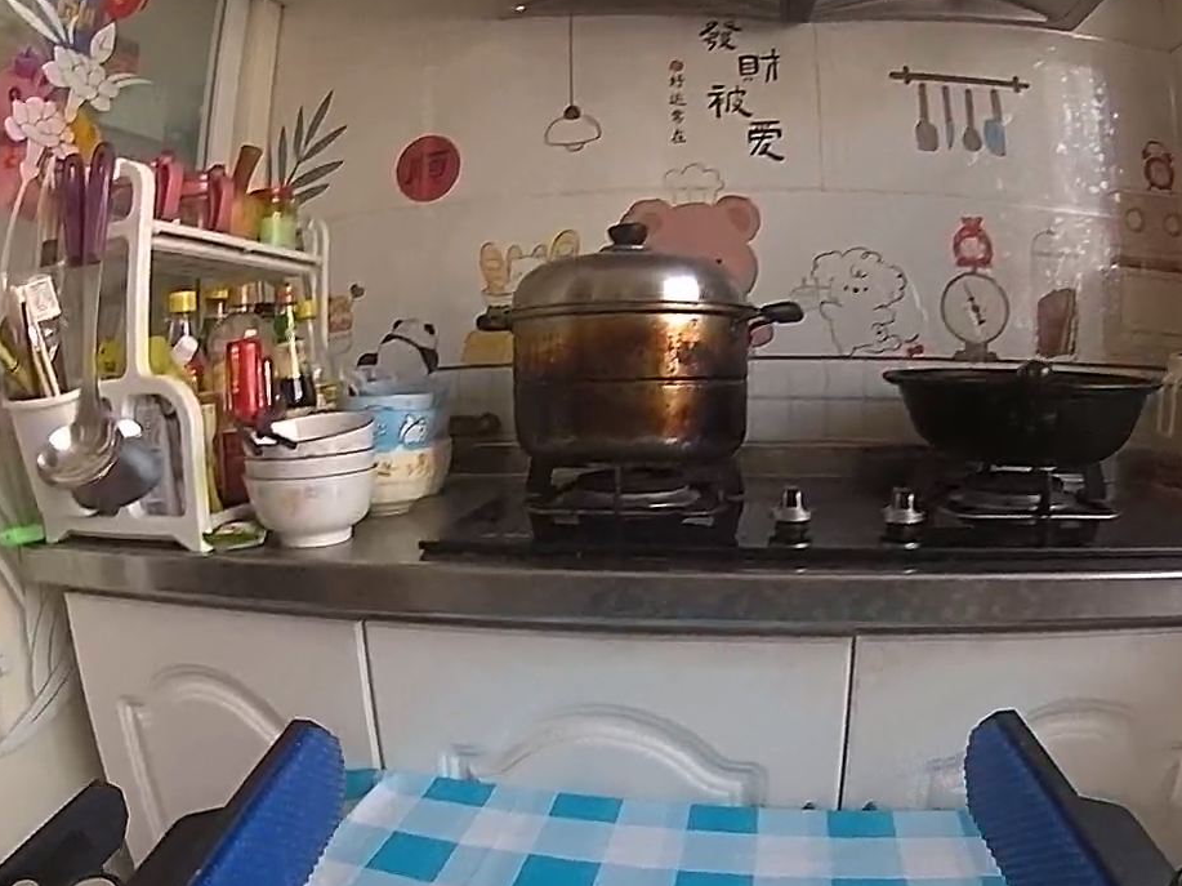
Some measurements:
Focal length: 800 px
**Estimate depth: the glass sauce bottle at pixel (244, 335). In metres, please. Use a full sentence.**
Looking through the camera, the glass sauce bottle at pixel (244, 335) is about 0.774 m away.

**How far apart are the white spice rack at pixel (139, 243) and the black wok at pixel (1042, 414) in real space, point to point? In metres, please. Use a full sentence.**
As the crow flies, the white spice rack at pixel (139, 243) to the black wok at pixel (1042, 414) is 0.878 m.

